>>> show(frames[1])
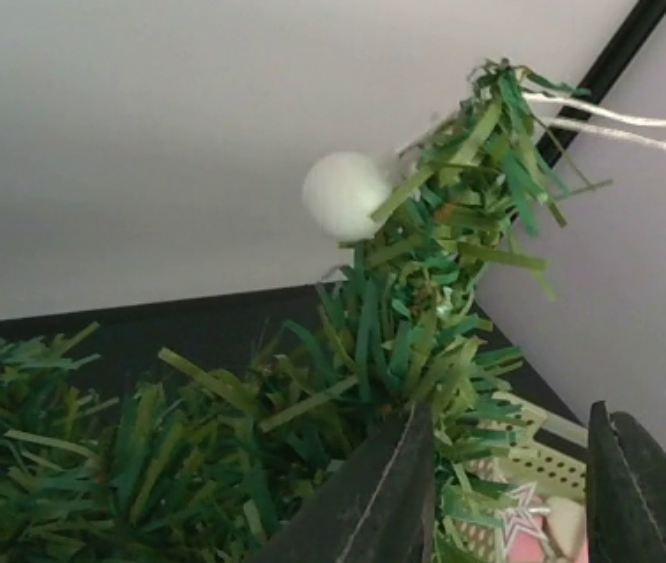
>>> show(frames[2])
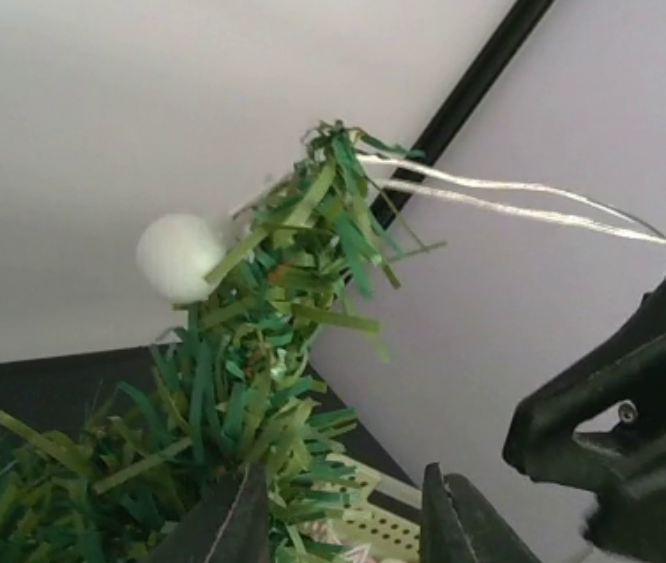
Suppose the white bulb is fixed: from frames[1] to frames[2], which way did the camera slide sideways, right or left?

right

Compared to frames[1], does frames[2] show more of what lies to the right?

yes

